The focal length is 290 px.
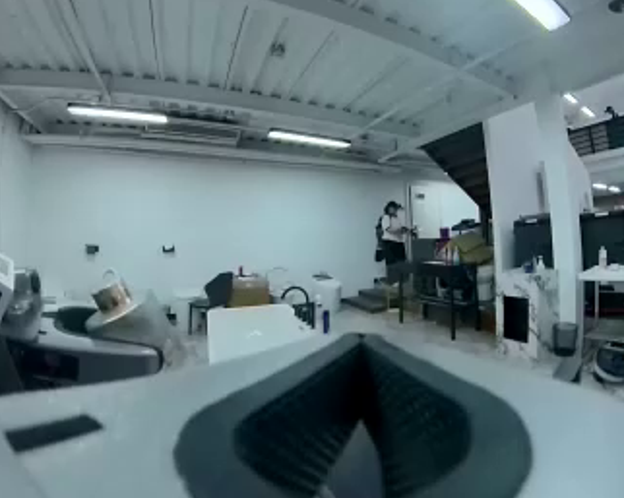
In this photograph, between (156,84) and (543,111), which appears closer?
(543,111)

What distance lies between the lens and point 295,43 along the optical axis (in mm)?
2138

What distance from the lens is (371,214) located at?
5.312m

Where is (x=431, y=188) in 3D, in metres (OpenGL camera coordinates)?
(2.489, 1.227, -5.700)

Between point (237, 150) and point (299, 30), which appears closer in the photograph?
point (299, 30)

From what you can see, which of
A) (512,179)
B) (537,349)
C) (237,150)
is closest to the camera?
(537,349)

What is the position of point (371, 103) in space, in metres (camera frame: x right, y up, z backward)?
(0.686, 1.777, -3.238)

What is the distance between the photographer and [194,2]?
164.1 cm

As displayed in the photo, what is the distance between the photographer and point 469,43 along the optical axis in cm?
189.7

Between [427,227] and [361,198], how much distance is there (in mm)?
1637

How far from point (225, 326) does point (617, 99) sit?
9542 millimetres

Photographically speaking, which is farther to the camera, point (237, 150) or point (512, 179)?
point (237, 150)

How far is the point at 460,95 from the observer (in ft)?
9.381

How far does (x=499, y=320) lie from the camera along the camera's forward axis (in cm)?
245.2

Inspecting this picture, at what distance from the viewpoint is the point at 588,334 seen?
1820 mm

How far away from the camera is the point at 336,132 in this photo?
4.096m

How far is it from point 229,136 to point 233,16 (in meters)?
2.058

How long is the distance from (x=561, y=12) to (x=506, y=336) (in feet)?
8.864

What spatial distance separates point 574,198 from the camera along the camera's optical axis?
2090 mm

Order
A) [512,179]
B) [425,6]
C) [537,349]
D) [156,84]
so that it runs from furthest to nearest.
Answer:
[512,179]
[156,84]
[537,349]
[425,6]

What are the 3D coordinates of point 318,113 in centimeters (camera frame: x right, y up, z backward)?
(4.2, 164.6, -333.6)

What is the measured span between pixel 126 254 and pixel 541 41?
555.7 cm

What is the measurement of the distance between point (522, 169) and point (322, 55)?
2.980m
